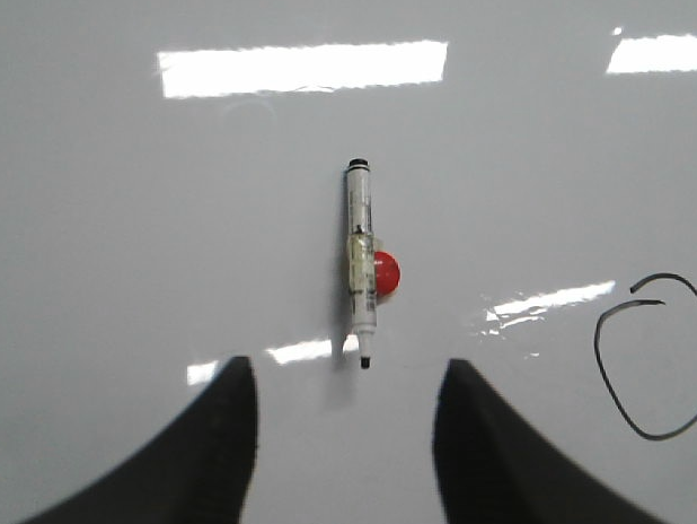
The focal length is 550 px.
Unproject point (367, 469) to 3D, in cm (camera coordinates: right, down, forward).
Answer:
(1.1, 12.1, 33.3)

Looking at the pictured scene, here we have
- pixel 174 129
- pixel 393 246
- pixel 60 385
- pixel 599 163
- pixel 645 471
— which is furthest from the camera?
pixel 599 163

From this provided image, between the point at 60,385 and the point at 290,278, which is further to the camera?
the point at 290,278

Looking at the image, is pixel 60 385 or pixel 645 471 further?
pixel 645 471

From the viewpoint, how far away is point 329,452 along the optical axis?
1.074 feet

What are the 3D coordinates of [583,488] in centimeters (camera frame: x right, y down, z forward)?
(3.0, 2.9, 7.3)

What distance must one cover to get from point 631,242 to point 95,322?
0.375 metres

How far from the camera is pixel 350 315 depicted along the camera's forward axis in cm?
34.4

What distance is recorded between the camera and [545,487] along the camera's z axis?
72 mm

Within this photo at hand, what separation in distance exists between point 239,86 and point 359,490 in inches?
9.85

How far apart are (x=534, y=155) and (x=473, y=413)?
35.3cm

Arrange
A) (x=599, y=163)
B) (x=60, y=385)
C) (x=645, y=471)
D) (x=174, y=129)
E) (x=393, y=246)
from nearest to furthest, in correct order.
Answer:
(x=60, y=385) → (x=174, y=129) → (x=393, y=246) → (x=645, y=471) → (x=599, y=163)

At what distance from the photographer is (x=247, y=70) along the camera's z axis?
340 mm

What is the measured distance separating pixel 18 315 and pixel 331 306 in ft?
0.543

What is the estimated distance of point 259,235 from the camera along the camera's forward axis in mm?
332

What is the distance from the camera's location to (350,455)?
33.1 centimetres

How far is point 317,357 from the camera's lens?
1.094ft

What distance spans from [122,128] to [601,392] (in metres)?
0.356

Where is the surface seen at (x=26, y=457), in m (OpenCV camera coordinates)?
(-0.157, 0.095, 0.279)

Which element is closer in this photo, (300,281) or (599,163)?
(300,281)

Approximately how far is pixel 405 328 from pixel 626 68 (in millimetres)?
290

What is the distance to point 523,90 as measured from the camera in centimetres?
41.1

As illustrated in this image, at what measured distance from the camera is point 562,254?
0.404 metres
